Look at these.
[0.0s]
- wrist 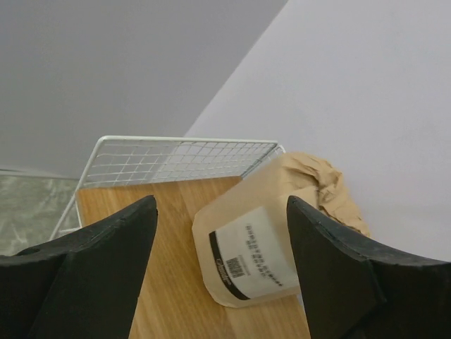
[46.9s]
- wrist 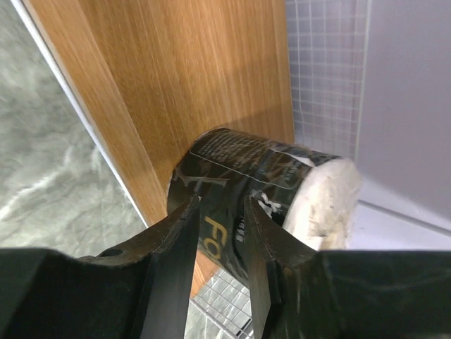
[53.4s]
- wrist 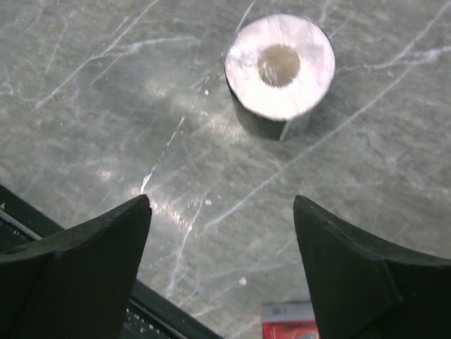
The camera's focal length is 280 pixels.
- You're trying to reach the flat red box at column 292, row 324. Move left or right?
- Right
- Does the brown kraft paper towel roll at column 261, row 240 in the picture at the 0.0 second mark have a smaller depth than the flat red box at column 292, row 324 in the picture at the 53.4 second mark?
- Yep
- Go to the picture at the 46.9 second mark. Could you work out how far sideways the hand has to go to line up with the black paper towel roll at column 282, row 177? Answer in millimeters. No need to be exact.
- Right 31 mm
